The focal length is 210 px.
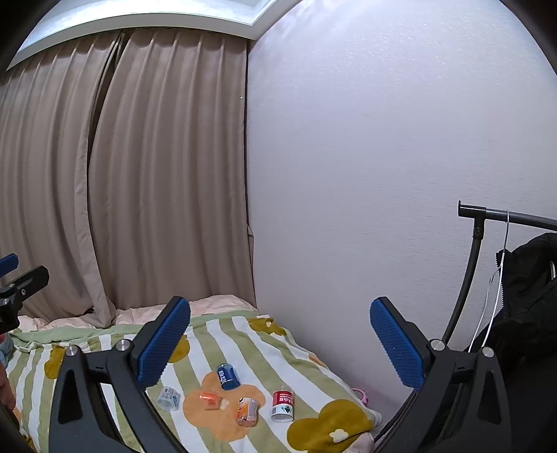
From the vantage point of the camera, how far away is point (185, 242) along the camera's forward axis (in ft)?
3.689

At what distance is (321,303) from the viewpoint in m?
0.817

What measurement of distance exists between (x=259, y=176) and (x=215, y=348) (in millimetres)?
847

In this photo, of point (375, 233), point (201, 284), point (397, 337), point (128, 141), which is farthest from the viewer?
point (201, 284)

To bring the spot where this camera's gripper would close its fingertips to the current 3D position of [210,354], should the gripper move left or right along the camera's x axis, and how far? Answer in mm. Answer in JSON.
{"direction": "left", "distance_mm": 256}

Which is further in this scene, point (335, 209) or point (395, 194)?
point (335, 209)

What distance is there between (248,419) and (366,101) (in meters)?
0.948

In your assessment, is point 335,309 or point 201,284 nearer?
point 335,309

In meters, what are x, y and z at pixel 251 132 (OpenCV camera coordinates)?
(-0.154, -0.583, 1.098)

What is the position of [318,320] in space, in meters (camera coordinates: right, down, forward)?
(0.163, 0.352, 0.845)

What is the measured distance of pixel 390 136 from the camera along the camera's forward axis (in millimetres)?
474

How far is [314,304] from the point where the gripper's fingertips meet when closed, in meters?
0.778

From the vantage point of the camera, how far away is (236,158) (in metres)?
1.159

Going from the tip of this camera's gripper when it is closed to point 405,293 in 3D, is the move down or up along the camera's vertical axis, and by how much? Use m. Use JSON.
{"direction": "down", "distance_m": 0.121}

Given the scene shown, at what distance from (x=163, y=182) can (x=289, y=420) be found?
118.6cm

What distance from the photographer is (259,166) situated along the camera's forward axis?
1.078 meters

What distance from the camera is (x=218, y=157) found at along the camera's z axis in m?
1.112

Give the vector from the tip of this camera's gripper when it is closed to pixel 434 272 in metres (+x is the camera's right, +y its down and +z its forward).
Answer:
(0.387, 0.054, 0.299)

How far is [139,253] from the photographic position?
1.003 meters

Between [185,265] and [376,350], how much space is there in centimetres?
105.2

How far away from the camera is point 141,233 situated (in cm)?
100.1

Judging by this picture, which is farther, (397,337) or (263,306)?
(263,306)

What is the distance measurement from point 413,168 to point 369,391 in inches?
31.10

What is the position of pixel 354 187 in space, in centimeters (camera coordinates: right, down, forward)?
(22.9, -14.9, 61.6)

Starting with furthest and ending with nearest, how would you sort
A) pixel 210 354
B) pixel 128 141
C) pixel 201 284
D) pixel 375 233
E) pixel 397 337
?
pixel 201 284
pixel 128 141
pixel 210 354
pixel 375 233
pixel 397 337

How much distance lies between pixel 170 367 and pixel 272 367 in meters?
0.375

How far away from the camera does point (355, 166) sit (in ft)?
1.961
